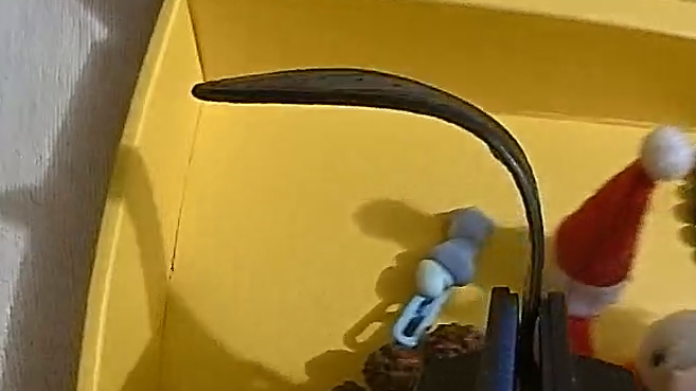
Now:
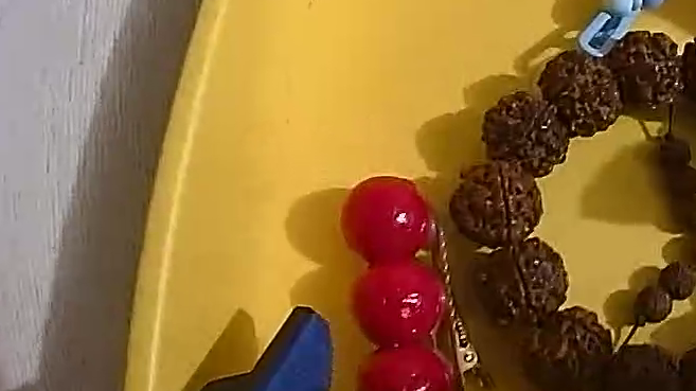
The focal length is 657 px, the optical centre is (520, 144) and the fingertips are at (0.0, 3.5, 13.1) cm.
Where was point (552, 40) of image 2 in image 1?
[376, 315]
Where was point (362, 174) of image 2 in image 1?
out of view
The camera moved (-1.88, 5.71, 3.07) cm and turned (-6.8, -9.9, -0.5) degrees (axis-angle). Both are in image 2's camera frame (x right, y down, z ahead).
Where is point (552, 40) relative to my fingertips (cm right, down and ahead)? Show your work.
Match in image 1: (376, 315)
Lens distortion: small
With the camera's turn undone = (376, 315) rotated by (6.8, 9.9, 0.5) degrees = (493, 230)
Disparity in y = 230 - 40 = 190 px
Pixels from centre = 230 - 144 = 86 px
Depth = (focal length * move down - pixels from centre * move ahead) / disparity = (657 * 5.71 - 86 * 3.07) / 190 = (3751.47 - 264.02) / 190 = 3487.45 / 190 = 18.4 cm
Right of the camera = (x - centre x) * depth / focal length = (552 - 520) * 18.4 / 657 = 0.9 cm
Down from the camera = (y - centre y) * depth / focal length = (40 - 144) * 18.4 / 657 = -2.9 cm
Offset = (right, down, depth) - fingertips = (0.9, -2.9, 18.4) - (0.0, 3.5, 13.1) = (0.9, -6.4, 5.3) cm
Between the fingers? no
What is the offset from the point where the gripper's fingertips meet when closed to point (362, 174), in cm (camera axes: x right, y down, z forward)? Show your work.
Match in image 1: out of view, so can't triangulate
Depth ≈ 15.4 cm
Right of the camera = (x - centre x) * depth / focal length = (362 - 520) * 15.4 / 657 = -3.7 cm
Down from the camera = (y - centre y) * depth / focal length = (174 - 144) * 15.4 / 657 = 0.7 cm
Offset = (right, down, depth) - fingertips = (-3.7, 0.7, 15.4) - (0.0, 3.5, 13.1) = (-3.7, -2.8, 2.3) cm
Between the fingers? no
